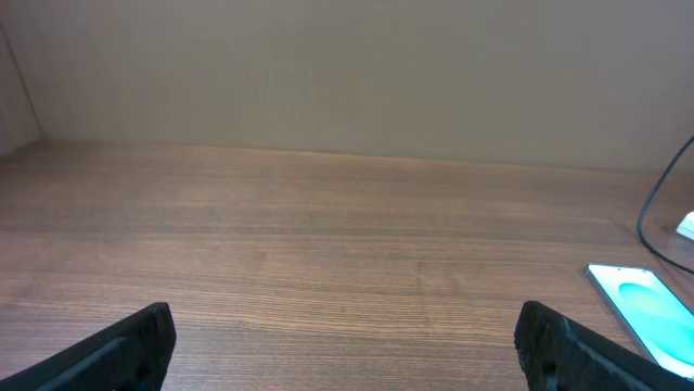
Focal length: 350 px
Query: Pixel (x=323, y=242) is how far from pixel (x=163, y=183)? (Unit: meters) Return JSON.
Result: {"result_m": 0.265}
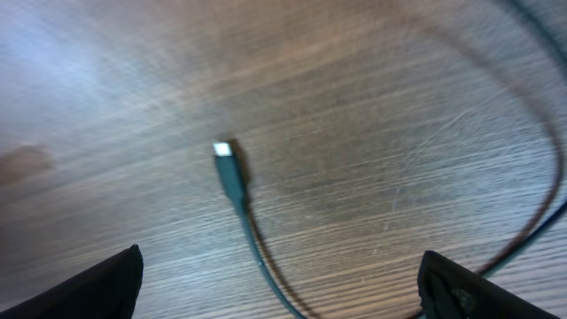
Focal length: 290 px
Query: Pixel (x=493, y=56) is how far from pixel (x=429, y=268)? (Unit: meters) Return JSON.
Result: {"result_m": 0.103}
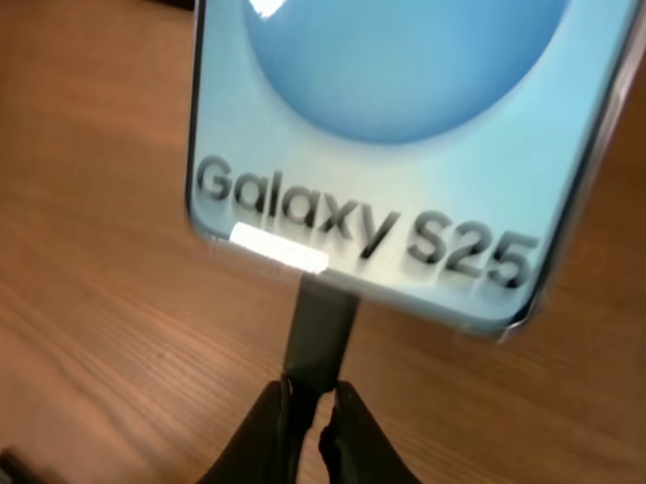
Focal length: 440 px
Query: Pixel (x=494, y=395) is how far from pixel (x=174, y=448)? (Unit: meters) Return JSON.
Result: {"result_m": 0.256}
